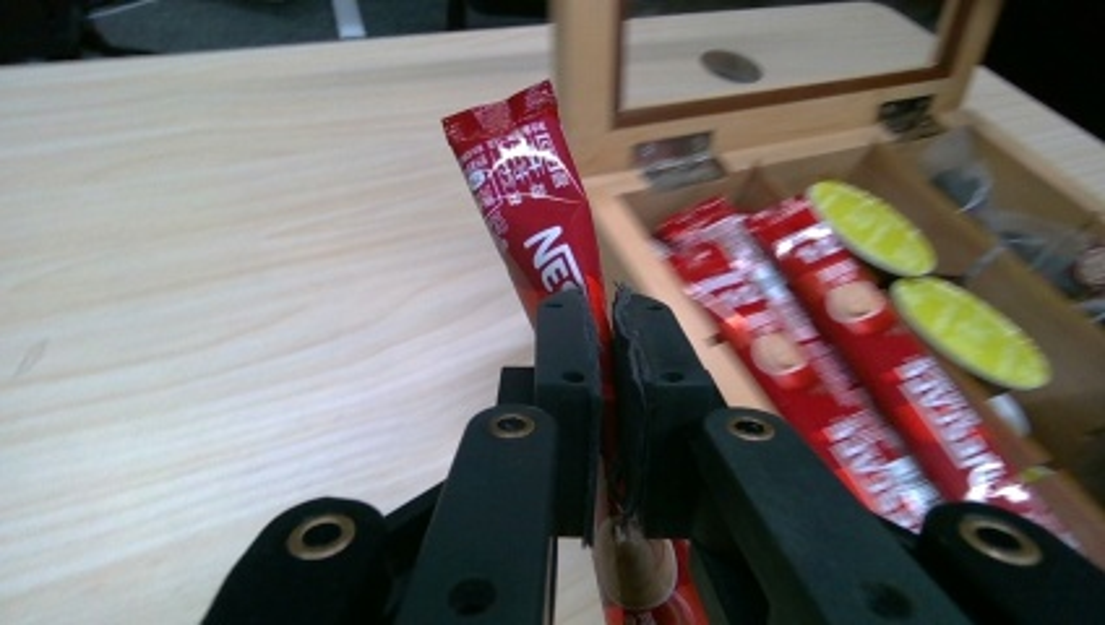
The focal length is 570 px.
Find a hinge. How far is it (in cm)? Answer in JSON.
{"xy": [676, 162], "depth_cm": 22.4}
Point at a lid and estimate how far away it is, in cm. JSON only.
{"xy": [762, 74], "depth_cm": 44.1}
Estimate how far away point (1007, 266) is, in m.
0.217
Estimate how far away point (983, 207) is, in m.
0.245
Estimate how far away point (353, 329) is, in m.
0.244
